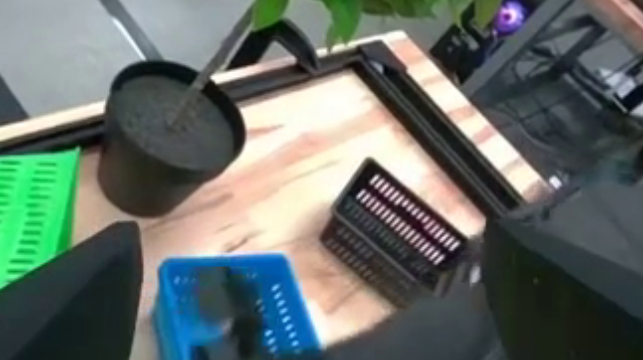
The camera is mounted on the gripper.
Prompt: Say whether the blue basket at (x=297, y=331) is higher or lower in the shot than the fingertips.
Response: The blue basket at (x=297, y=331) is lower in the shot.

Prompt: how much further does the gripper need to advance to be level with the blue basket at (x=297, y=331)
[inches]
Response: 12.9 in or so.

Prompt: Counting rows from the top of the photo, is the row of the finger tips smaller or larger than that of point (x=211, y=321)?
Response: The row number is smaller for the finger tips.

